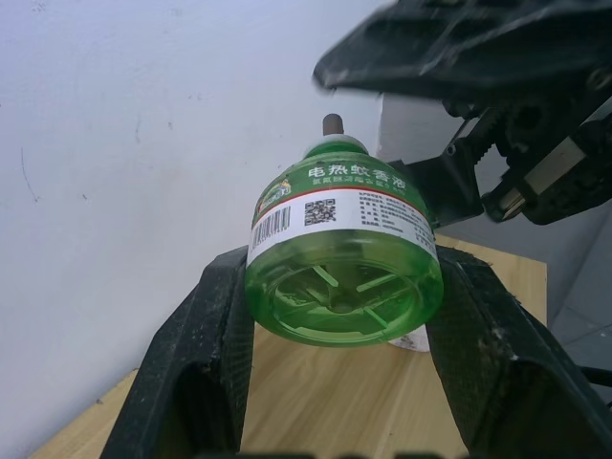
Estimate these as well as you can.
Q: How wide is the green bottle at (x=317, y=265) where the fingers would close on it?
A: Just about 4.5 cm.
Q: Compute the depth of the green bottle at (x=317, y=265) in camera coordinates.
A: 6.9 cm or so.
